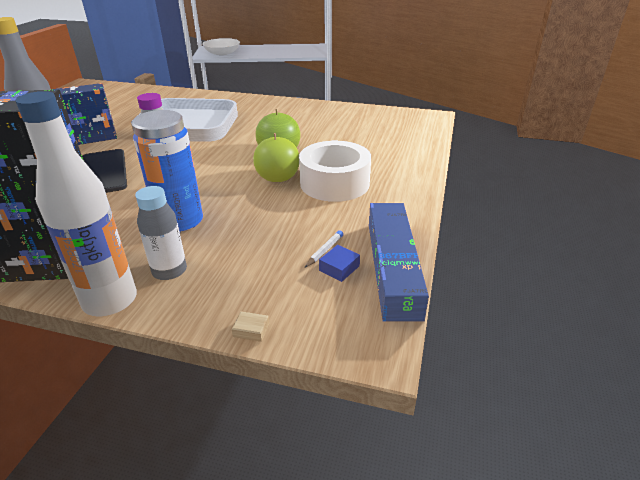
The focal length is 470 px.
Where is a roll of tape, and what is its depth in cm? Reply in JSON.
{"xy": [335, 178], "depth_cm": 67.8}
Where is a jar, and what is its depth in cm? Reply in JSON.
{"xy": [169, 163], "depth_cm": 57.4}
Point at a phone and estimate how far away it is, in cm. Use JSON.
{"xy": [108, 168], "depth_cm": 77.5}
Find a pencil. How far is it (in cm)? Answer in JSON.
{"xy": [324, 248], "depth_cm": 59.4}
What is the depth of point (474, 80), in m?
2.95
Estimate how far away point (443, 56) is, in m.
3.02
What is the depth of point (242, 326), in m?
0.48
